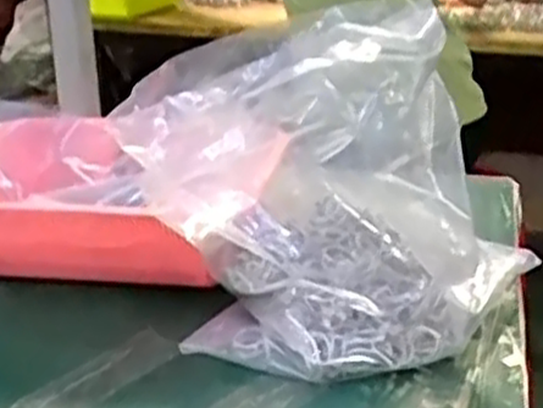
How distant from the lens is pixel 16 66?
185.0 cm

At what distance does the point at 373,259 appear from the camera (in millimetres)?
581

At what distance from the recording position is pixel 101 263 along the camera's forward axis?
0.67m

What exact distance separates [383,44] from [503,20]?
2.625 ft

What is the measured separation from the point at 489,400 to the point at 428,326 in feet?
0.20

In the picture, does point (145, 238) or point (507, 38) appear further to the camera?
point (507, 38)

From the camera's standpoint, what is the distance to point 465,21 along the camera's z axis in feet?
4.27

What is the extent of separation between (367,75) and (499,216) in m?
0.28

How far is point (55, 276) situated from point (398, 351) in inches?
11.14

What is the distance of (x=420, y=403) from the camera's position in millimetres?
530

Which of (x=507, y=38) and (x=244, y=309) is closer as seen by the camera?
(x=244, y=309)

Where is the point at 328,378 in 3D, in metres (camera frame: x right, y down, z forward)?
(0.037, 0.112, 0.549)

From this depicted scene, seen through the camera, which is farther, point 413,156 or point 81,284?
point 81,284

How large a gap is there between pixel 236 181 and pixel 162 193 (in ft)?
0.36

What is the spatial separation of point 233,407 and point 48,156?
35.1 cm

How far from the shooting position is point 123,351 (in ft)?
1.98

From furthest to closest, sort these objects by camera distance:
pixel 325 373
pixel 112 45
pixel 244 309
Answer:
pixel 112 45, pixel 244 309, pixel 325 373

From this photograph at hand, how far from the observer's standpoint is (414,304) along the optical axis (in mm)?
579

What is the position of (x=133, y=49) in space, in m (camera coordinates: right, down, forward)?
(-0.294, -0.330, 1.832)

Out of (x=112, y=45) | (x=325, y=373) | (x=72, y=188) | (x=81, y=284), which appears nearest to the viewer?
(x=325, y=373)

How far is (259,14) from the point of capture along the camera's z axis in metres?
1.53

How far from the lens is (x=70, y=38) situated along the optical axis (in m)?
0.80

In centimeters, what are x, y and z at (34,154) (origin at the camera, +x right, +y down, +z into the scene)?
(-21.6, -4.5, 79.1)
